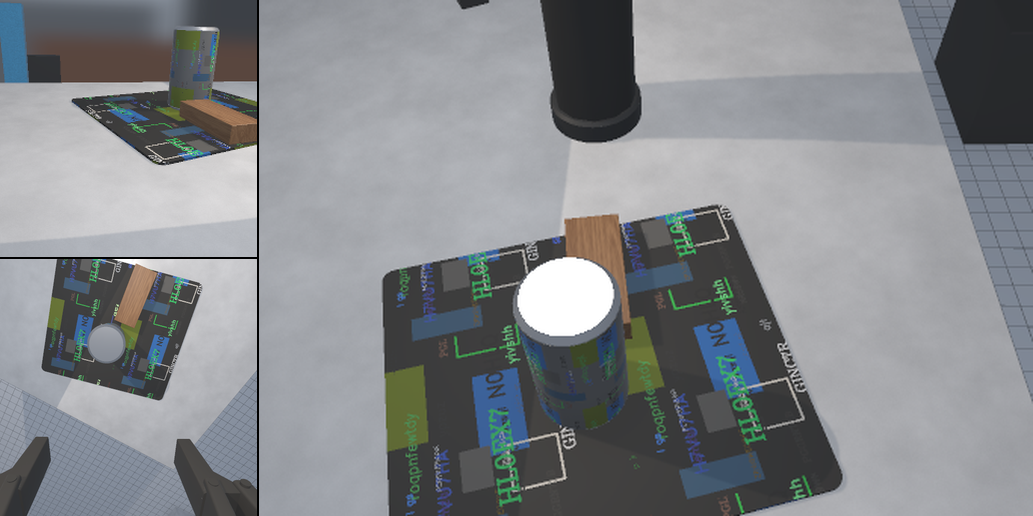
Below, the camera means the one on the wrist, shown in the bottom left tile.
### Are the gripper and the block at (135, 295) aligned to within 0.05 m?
No.

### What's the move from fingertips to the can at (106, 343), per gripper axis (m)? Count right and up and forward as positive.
(-0.011, 0.040, 0.235)

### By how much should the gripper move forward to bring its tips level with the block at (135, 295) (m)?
0.333

